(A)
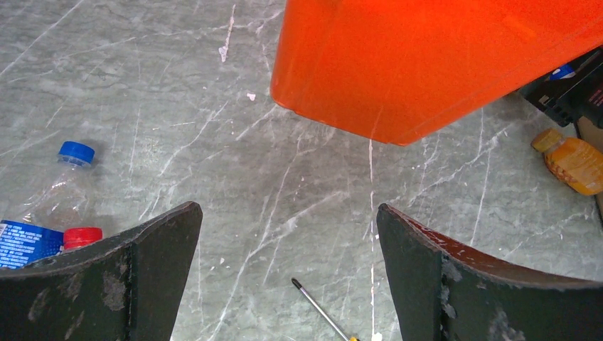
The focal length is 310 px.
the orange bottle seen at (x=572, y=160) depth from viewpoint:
48.9 cm
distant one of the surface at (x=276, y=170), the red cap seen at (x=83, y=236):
the surface at (x=276, y=170)
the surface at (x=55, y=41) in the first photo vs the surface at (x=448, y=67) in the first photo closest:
the surface at (x=448, y=67) in the first photo
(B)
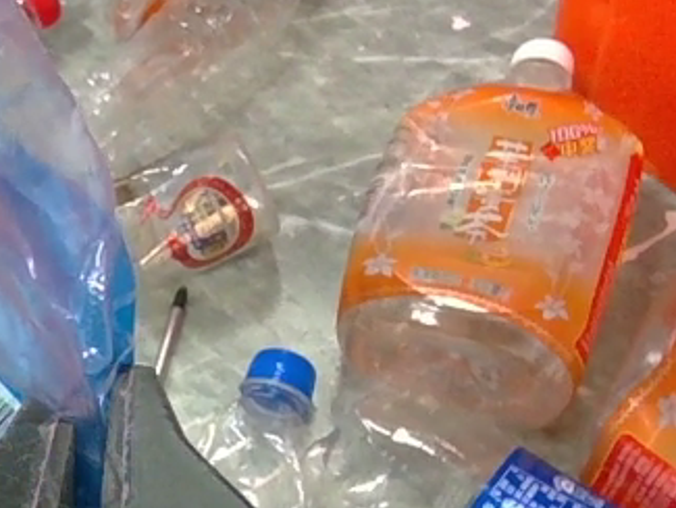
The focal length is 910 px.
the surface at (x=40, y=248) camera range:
11.3 cm
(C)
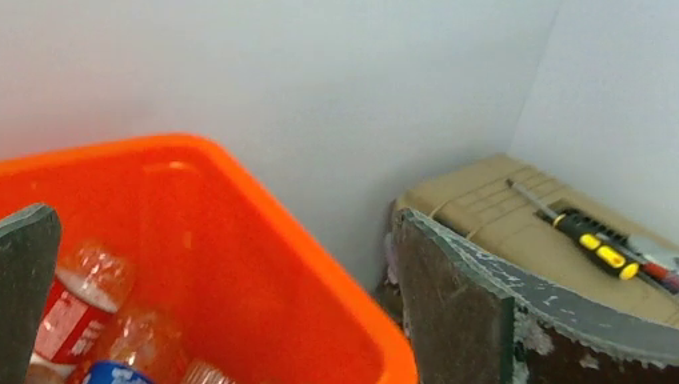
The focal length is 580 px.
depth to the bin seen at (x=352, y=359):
35.0 cm
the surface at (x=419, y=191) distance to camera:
78.9 cm
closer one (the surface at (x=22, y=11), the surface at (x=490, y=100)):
the surface at (x=22, y=11)
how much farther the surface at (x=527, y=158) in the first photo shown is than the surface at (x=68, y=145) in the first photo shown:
20.4 cm
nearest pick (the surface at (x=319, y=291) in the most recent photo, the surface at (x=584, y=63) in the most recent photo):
the surface at (x=319, y=291) in the most recent photo
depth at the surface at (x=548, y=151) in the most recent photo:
91.3 cm
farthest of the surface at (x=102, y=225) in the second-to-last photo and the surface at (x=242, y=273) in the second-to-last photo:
the surface at (x=242, y=273) in the second-to-last photo
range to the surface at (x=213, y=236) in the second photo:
42.0 cm
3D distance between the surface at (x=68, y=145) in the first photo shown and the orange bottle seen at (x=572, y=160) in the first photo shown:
70.2 cm
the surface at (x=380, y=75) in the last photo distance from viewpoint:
68.3 cm
